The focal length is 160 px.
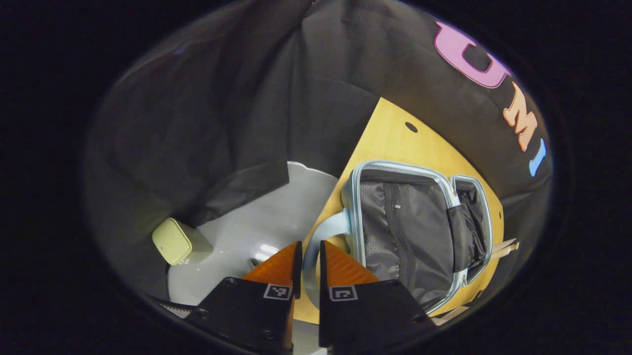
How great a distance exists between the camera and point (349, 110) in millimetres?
612

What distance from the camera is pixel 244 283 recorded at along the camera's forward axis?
0.063m

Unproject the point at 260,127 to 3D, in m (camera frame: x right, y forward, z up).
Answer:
(-0.220, 0.567, 0.242)

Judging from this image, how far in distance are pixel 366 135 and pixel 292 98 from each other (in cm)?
42.3

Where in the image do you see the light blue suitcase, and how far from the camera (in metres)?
(410, 222), 0.206 metres

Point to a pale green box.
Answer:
(173, 240)

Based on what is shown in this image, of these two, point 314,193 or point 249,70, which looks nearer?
point 249,70

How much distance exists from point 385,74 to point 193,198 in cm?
91.7

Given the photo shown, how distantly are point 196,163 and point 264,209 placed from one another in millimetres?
504

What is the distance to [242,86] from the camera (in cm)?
35.6

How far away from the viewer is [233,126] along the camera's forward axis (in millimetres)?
463

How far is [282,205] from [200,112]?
27.57 inches

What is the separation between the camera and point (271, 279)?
7.6 cm

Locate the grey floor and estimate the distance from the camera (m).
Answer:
[256, 231], 0.774 m

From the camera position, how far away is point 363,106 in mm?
570

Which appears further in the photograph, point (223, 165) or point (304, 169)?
point (304, 169)

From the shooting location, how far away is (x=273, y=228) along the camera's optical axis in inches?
31.72

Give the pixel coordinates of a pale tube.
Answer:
(504, 250)

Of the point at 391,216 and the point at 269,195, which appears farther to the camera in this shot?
the point at 269,195

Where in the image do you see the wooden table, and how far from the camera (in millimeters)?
(395, 142), 369 millimeters

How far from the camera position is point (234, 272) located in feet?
2.048

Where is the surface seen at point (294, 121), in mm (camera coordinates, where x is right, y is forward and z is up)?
(-107, 734, 341)
